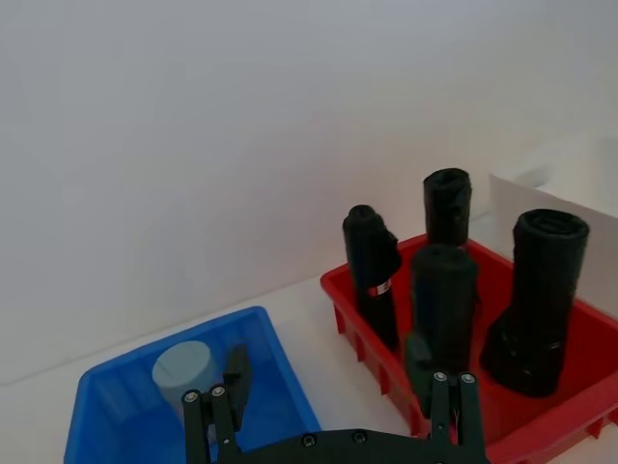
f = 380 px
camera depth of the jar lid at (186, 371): 30.1 cm.
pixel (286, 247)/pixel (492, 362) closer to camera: Pixel (492, 362).
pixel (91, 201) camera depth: 39.1 cm.
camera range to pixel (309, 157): 46.4 cm.
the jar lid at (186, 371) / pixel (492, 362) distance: 26.6 cm.
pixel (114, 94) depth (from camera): 36.2 cm.
